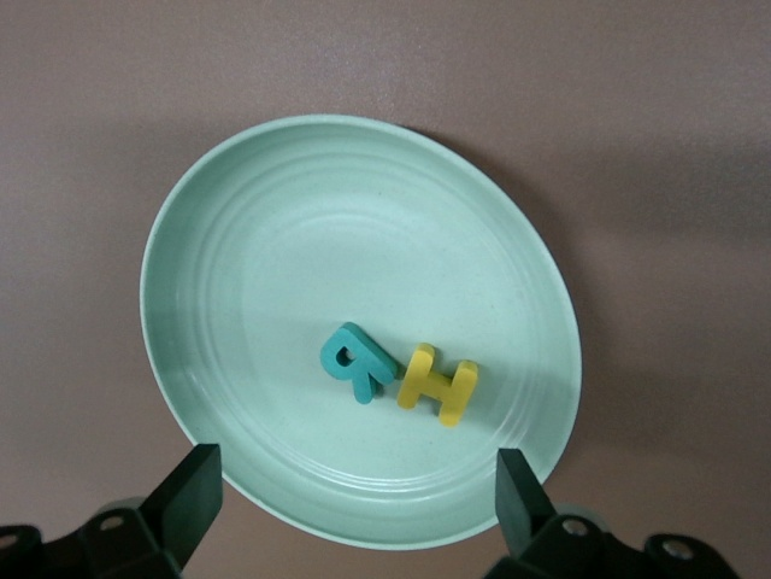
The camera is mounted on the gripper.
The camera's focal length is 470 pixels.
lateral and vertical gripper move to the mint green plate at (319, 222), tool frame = 2.0 cm left, 9.0 cm up.
